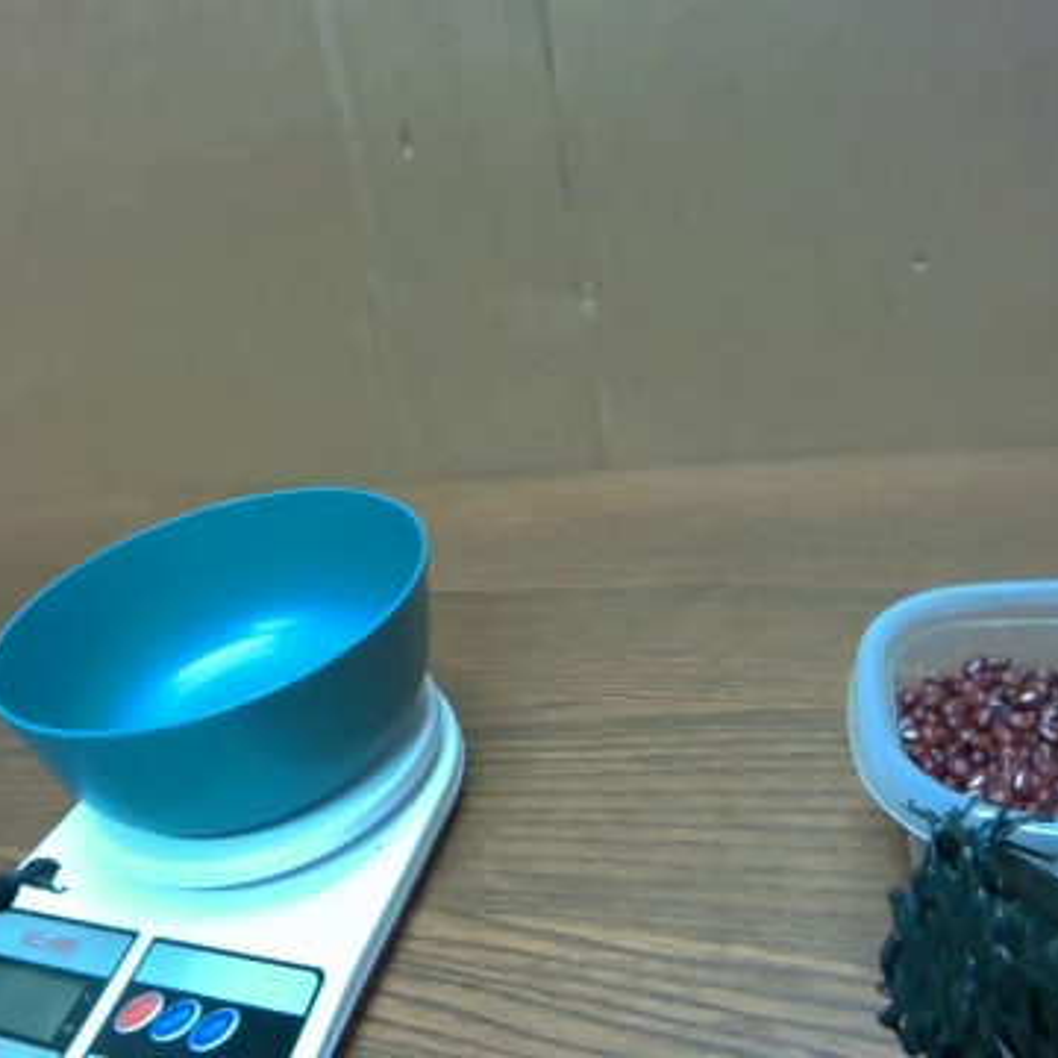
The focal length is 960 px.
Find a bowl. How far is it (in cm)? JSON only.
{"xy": [204, 674], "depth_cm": 41.9}
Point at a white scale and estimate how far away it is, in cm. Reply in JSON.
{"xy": [204, 944], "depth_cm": 30.9}
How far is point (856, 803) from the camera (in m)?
0.336
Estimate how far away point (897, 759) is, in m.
0.250
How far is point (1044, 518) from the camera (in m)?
0.477
